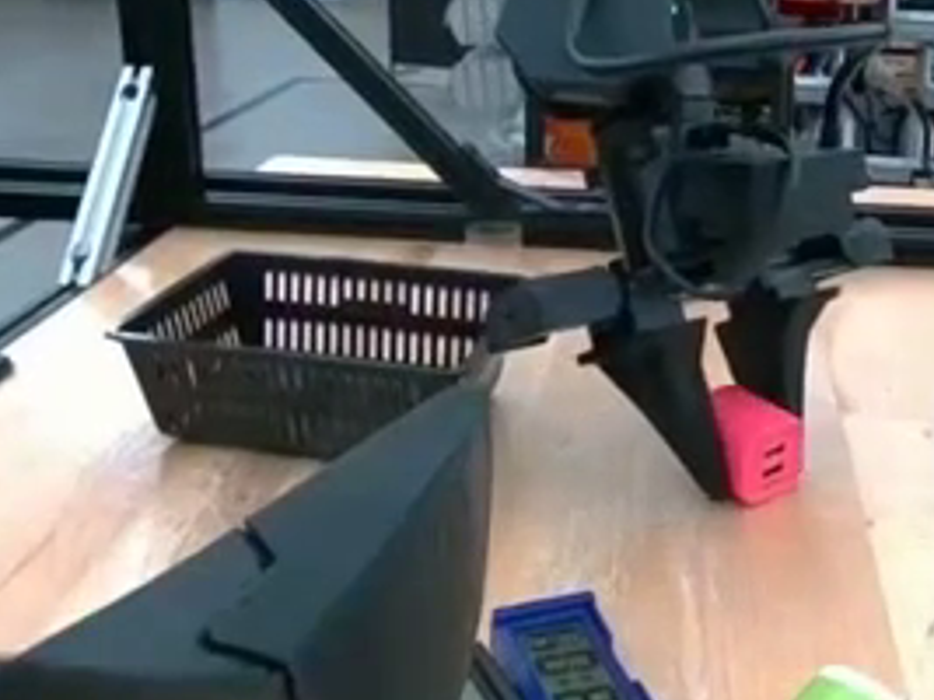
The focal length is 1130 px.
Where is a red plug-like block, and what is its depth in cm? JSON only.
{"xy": [760, 435], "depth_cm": 44.6}
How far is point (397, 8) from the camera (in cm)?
479.9
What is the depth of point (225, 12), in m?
5.33
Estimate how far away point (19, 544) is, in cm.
40.9
